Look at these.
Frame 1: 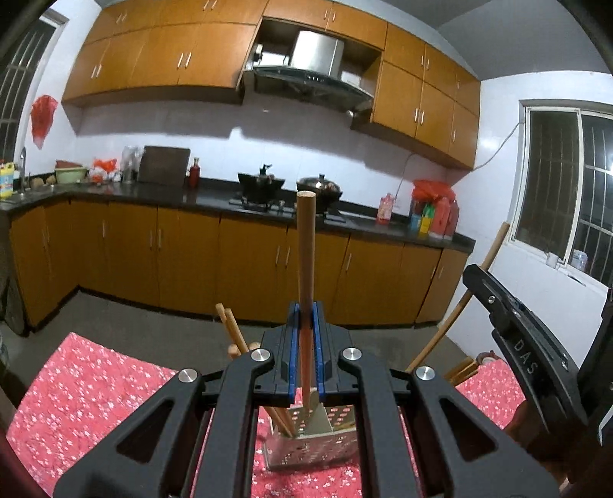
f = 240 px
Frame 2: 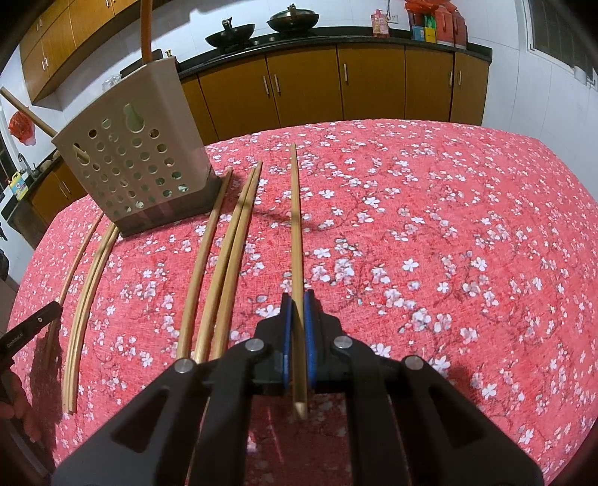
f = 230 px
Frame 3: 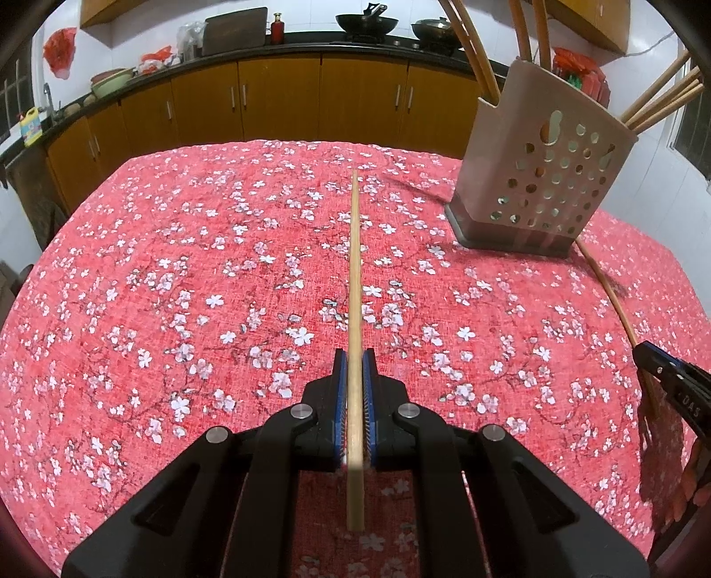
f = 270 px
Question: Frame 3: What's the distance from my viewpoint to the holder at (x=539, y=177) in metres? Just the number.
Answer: 0.14

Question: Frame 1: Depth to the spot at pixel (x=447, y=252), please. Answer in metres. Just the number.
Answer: 1.60

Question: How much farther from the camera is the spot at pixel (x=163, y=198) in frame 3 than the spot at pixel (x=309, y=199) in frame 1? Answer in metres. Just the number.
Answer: 0.12

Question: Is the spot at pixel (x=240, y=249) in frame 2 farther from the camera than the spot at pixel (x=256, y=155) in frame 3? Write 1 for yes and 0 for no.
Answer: 0

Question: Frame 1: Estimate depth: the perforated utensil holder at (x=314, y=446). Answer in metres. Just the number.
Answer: 0.20

